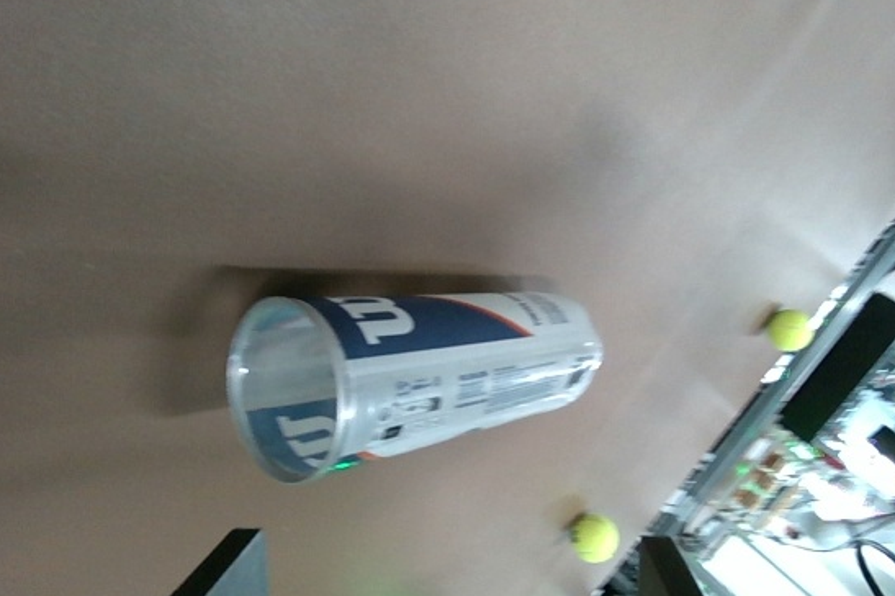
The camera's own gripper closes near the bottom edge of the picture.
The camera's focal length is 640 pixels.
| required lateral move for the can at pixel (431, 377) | left |
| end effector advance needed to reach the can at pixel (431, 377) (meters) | 0.106 |
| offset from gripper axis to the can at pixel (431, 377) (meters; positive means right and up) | -0.016, 0.033 |
